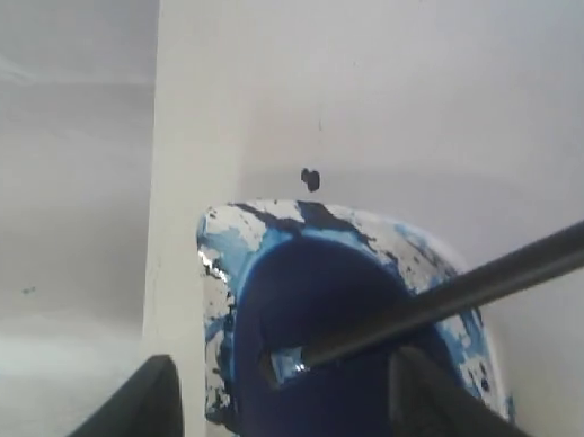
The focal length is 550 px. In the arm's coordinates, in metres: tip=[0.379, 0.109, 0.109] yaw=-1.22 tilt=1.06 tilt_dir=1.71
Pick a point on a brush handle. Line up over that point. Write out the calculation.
Brush handle: at (448, 301)
Going straight down, the gripper lands at: (575, 331)
Gap right in the image ≈ -0.029 m
Gap up in the image ≈ 0.005 m
Image right, in the arm's axes = (cos(yaw), sin(yaw)) = (cos(-1.22), sin(-1.22)) = (0.344, -0.939)
Image up, in the arm's axes = (-sin(yaw), cos(yaw)) = (0.939, 0.344)
Move = gap right × image right + gap up × image up = -0.029 × (0.344, -0.939) + 0.005 × (0.939, 0.344) = (-0.005, 0.029) m
Goal = tip + move = (0.379, 0.109) + (-0.005, 0.029) = (0.374, 0.138) m
Distance to move = √((-0.005)² + 0.029²) = 0.029 m
Lined up before moving (within 0.02 m)? 0.029 ≥ 0.02, so no
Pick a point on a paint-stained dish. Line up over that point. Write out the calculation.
Paint-stained dish: at (267, 434)
Going straight down, the gripper lands at: (575, 331)
Gap right in the image ≈ -0.177 m
Gap up in the image ≈ -0.118 m
Image right, in the arm's axes = (cos(yaw), sin(yaw)) = (cos(-1.22), sin(-1.22)) = (0.344, -0.939)
Image up, in the arm's axes = (-sin(yaw), cos(yaw)) = (0.939, 0.344)
Move = gap right × image right + gap up × image up = -0.177 × (0.344, -0.939) + (-0.118) × (0.939, 0.344) = (-0.172, 0.126) m
Goal = tip + move = (0.379, 0.109) + (-0.172, 0.126) = (0.207, 0.235) m
Distance to move = √((-0.172)² + 0.126²) = 0.213 m
Lined up before moving (within 0.02 m)? 0.213 ≥ 0.02, so no
